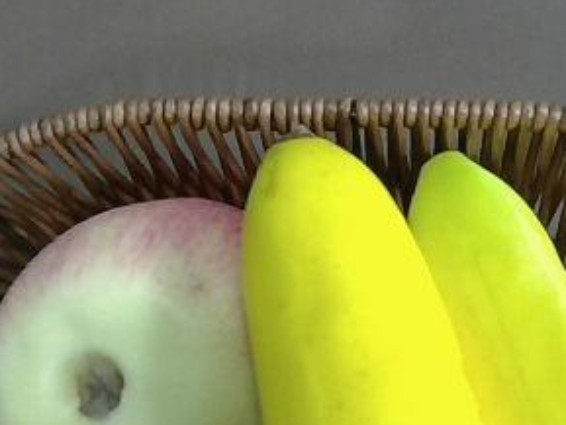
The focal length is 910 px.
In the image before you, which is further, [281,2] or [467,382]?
[281,2]

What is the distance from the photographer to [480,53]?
0.259 meters

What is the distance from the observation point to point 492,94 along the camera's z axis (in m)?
0.259

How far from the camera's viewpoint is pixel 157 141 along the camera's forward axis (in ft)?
0.821

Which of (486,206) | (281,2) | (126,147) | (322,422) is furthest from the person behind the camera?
(281,2)

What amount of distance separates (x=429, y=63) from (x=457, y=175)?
66 mm

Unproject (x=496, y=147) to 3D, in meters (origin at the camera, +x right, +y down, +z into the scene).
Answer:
(0.053, -0.016, 0.221)

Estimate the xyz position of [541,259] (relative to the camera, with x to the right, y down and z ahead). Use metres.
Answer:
(0.055, 0.010, 0.187)

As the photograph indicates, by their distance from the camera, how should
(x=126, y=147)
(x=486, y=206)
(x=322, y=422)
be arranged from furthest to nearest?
1. (x=126, y=147)
2. (x=486, y=206)
3. (x=322, y=422)

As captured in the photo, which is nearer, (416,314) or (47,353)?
(416,314)

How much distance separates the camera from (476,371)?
0.174m

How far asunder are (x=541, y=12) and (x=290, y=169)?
0.349 feet

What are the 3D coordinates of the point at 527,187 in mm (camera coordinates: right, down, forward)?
(64, -7, 232)

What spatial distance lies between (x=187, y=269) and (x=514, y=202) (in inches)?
2.91

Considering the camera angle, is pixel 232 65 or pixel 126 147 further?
pixel 232 65

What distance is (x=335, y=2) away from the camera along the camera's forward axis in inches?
10.59

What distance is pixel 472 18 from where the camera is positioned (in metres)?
0.260

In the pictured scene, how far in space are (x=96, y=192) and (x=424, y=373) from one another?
0.126 m

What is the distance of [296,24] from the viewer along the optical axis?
0.272 meters

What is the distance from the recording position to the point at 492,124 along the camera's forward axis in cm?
21.6

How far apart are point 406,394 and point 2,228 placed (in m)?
0.143

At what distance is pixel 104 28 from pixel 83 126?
5.8cm

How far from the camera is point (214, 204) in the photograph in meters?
0.228
